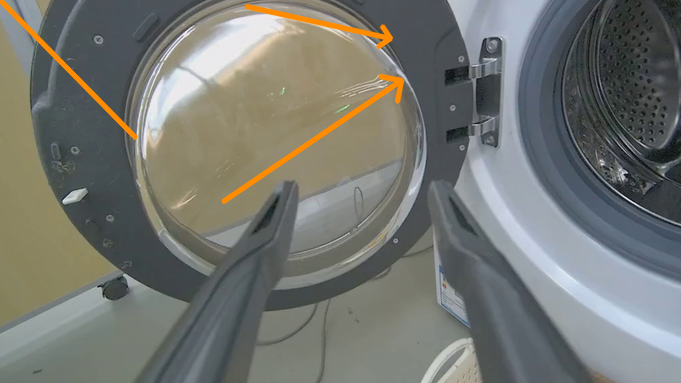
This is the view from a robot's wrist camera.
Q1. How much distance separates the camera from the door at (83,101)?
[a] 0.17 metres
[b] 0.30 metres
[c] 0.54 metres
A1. [b]

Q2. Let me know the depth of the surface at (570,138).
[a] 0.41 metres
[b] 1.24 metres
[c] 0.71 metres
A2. [a]

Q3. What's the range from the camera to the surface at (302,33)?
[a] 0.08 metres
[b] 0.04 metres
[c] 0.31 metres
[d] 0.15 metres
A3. [c]

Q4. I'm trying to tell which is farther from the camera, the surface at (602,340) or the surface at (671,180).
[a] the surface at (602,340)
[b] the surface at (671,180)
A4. [b]

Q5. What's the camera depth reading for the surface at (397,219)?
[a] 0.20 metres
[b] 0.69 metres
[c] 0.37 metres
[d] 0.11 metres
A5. [c]

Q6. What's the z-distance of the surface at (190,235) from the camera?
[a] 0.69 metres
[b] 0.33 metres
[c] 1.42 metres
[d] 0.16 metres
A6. [b]

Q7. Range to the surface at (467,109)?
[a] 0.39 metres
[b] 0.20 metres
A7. [a]

